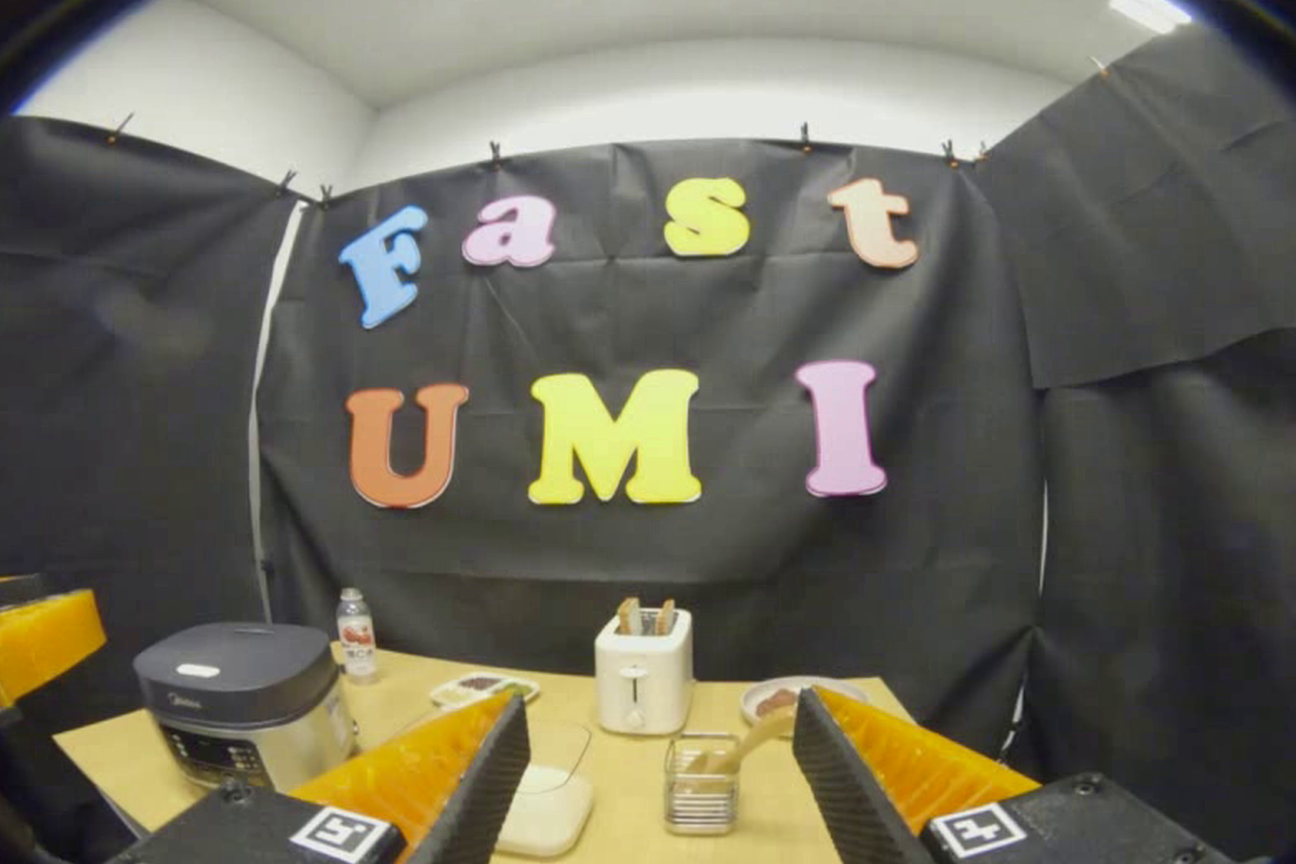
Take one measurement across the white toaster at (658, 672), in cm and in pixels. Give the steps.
Actual span ≈ 13.3 cm
Edge pixels: (597, 674), (692, 672)
Span in pixels = √((692 − 597)² + (674 − 672)²) = 95 px
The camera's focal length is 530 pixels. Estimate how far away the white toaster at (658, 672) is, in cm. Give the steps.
Depth = focal length × actual span ÷ span in pixels = 530 × 13.3 ÷ 95 = 74.2 cm
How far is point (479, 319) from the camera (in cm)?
112.3
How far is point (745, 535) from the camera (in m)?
1.013
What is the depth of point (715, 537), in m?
1.023
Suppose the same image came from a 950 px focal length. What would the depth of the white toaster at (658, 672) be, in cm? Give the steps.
Depth = focal length × actual span ÷ span in pixels = 950 × 13.3 ÷ 95 = 133.0 cm
